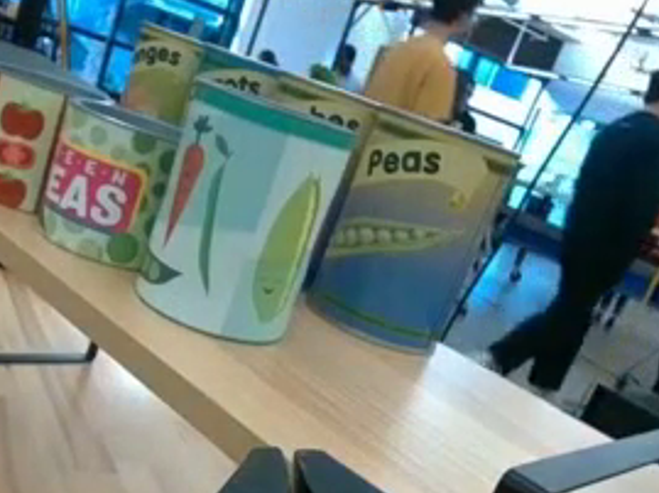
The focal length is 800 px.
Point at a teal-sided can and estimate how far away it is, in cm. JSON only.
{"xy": [432, 175], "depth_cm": 33.8}
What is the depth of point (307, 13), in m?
4.263
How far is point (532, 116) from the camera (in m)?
3.944
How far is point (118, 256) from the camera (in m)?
0.336
